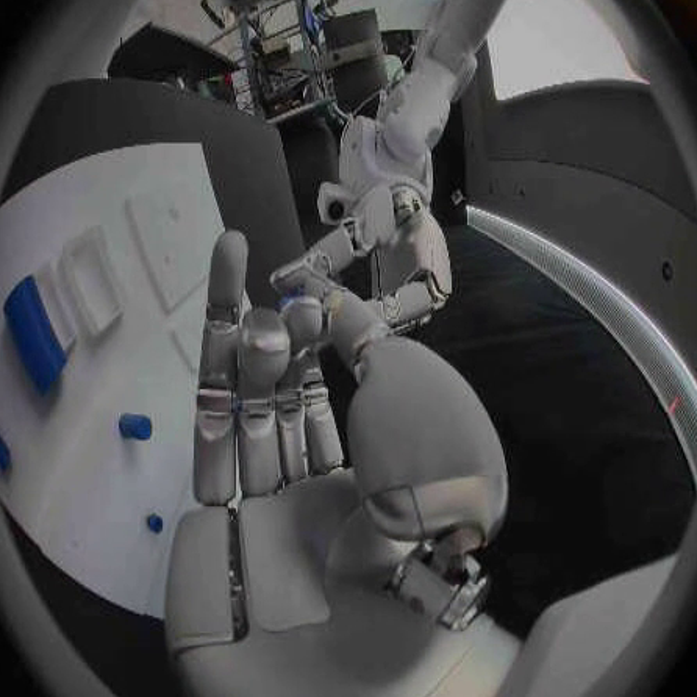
1. Which of these two is further from the camera: pixel (197, 147), pixel (482, 255)?
pixel (482, 255)
2. Give me the direct distance from pixel (441, 161) to pixel (218, 182). Use cm.
290.5
3. Which has the larger depth value, pixel (180, 191) or pixel (338, 386)?
pixel (338, 386)
4. What is the true 3D distance from pixel (239, 127) to pixel (180, 191) in cm?
24.9
5. Give me the direct distance from pixel (338, 386) to pixel (482, 255). Use cm.
177.9
6. Pixel (441, 161): how much farther than pixel (218, 182) in cm?
188.2
7. At what distance from the camera does pixel (239, 127) appear in cm?
31.3
